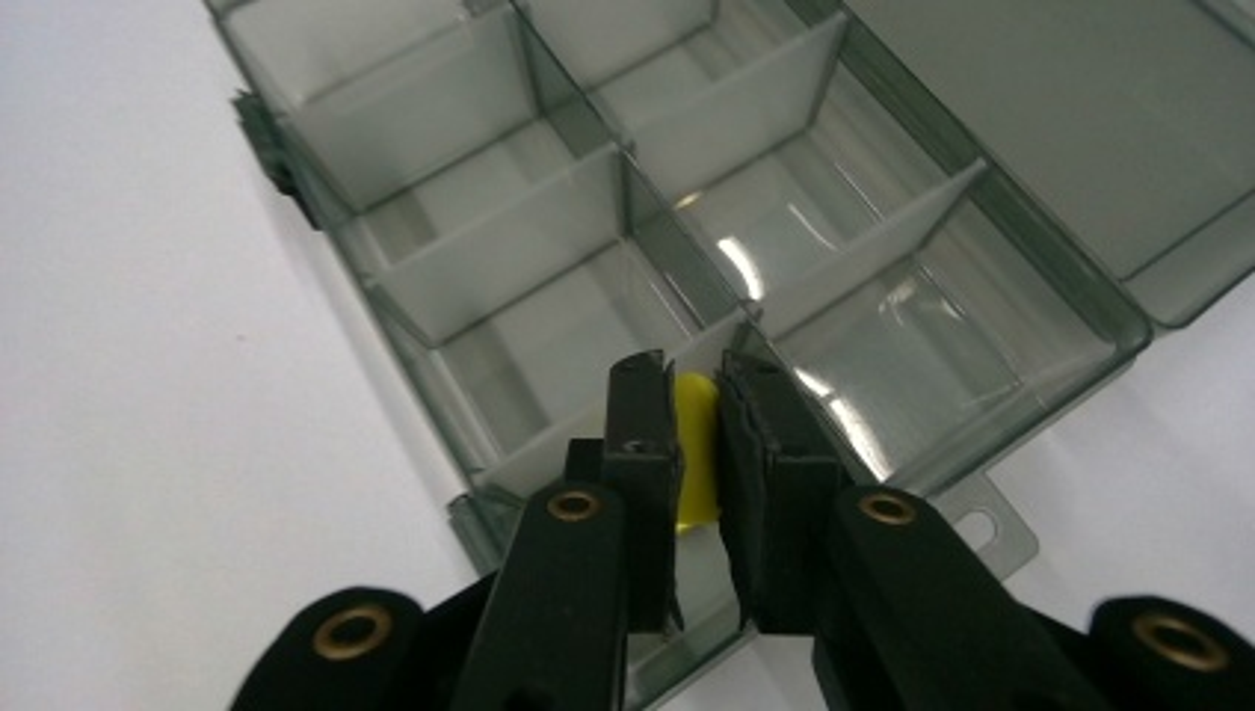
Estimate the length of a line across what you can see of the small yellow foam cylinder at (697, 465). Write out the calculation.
Physical size ≈ 2.2 cm
Opposite edges: (697, 374), (697, 525)
Apparent size = 525 - 374 = 151 px
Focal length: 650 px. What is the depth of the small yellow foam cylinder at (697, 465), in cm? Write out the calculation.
Depth = focal length × physical size / apparent size = 650 × 2.2 / 151 = 9.5 cm
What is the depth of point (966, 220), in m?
0.158
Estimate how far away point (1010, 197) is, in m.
0.140
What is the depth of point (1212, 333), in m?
0.167
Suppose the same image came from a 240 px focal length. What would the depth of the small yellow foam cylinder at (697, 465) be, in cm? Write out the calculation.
Depth = focal length × physical size / apparent size = 240 × 2.2 / 151 = 3.5 cm
